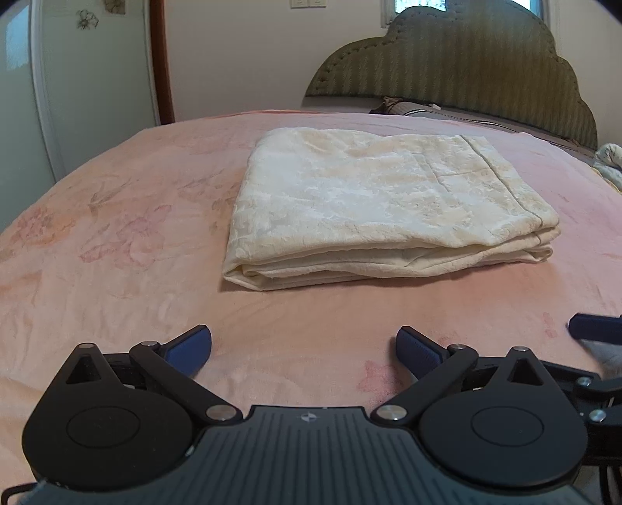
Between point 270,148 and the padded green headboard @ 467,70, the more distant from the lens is the padded green headboard @ 467,70.
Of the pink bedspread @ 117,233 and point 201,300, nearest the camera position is point 201,300.
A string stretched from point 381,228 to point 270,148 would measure 157 mm.
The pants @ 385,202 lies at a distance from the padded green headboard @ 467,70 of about 1570 mm.
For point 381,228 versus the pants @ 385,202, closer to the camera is point 381,228.
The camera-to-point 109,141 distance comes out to 933 mm.
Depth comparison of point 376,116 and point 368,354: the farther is point 376,116.
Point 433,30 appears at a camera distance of 1019 mm.
